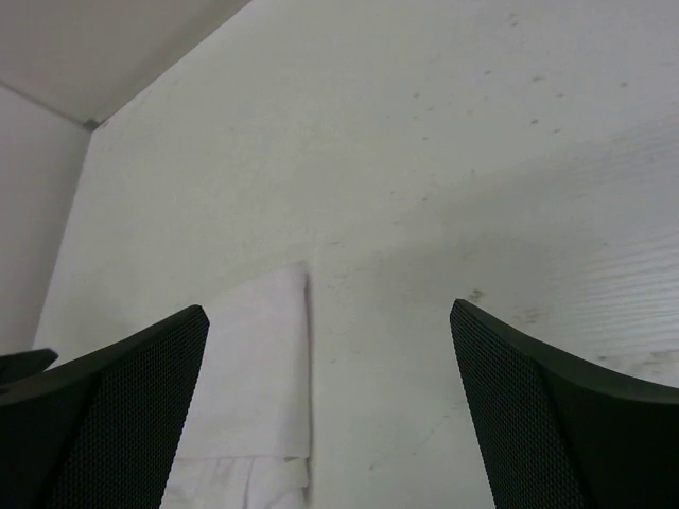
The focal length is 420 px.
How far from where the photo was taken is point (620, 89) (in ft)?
0.715

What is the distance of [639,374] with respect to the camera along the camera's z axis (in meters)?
0.179

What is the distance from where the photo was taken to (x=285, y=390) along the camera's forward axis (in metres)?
0.299

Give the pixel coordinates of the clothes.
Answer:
(259, 360)

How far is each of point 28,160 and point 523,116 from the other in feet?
2.850

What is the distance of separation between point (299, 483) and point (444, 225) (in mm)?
190

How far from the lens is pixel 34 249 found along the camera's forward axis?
0.748 m

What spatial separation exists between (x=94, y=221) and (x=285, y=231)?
0.449 m

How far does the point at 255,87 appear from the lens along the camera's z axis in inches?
17.94

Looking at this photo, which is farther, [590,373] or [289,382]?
[289,382]

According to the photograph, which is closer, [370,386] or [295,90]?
[370,386]

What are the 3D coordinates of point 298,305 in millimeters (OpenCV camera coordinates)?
(-32, 36, 316)

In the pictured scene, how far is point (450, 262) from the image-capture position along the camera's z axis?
9.84 inches

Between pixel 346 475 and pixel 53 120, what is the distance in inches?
35.38

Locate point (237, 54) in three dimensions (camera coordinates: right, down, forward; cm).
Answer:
(-12.7, -24.9, 50.7)

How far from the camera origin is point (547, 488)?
8.2 centimetres

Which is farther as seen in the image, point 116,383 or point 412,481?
point 412,481

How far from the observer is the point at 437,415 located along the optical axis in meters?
0.228
